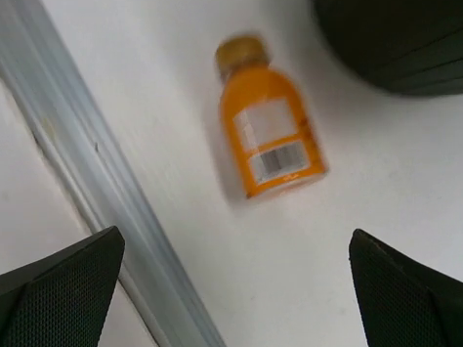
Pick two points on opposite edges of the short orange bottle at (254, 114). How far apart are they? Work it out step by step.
Real span: about 5.8 cm
Edges: (223, 125), (300, 99)
Span in the image = sqrt((300 - 223)^2 + (125 - 99)^2) = 81 px
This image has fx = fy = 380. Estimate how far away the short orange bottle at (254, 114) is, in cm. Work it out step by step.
Distance = focal length * real span / span in the image = 380 * 5.8 / 81 = 27.2 cm
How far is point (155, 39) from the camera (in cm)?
31.3
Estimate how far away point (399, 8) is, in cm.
16.7
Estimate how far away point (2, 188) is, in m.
0.317
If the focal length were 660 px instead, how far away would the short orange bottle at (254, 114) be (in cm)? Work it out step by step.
Distance = focal length * real span / span in the image = 660 * 5.8 / 81 = 47.3 cm
